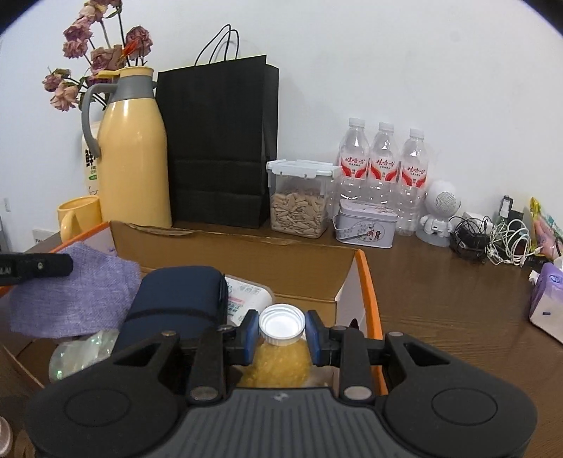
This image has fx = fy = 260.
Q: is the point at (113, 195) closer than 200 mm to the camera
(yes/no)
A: No
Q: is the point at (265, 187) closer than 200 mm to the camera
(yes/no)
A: No
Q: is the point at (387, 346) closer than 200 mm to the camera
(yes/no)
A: Yes
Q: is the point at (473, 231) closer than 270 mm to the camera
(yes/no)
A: No
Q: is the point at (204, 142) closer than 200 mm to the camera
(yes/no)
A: No
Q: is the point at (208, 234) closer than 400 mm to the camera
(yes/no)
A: Yes
